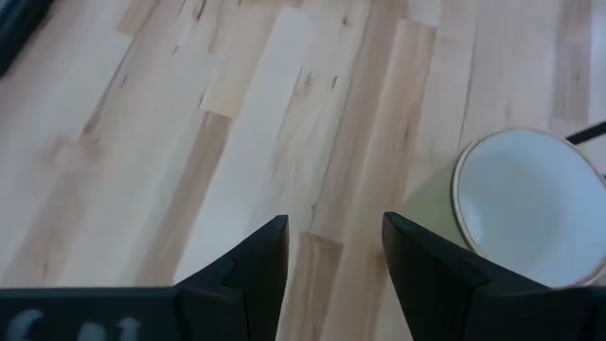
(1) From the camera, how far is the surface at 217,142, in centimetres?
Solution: The camera is 29.2 cm from the surface at 217,142.
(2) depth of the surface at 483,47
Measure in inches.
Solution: Estimated at 13.5 in.
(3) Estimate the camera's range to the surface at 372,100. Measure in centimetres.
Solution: Somewhere near 31.5 cm.
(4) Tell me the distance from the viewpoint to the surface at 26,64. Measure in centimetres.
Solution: 30.1 cm.
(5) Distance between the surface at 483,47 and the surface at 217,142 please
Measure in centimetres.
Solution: Roughly 30.9 cm in a straight line.
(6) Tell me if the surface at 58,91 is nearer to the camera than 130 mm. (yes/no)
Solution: no
